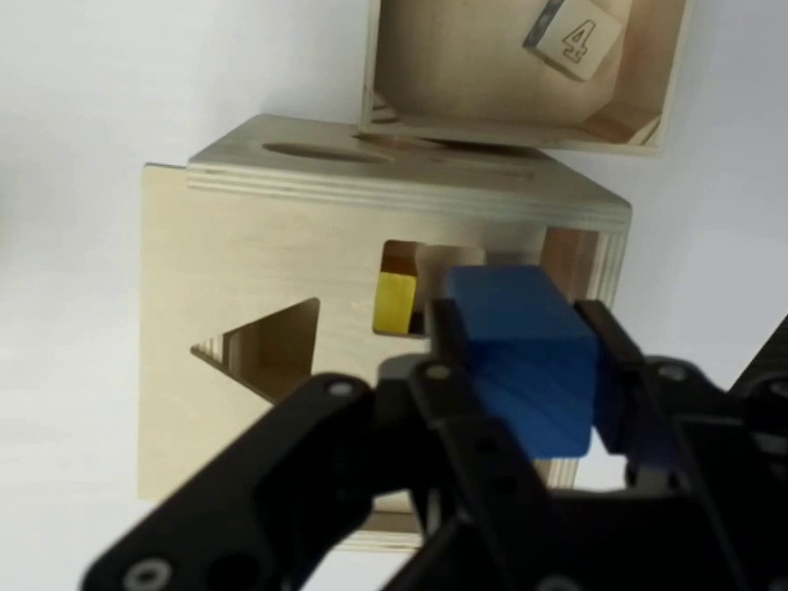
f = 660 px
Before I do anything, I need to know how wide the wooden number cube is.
0.036 m, roughly.
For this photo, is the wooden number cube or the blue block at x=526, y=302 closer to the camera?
The blue block is closest.
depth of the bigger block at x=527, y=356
Roughly 0.143 m from the viewpoint.
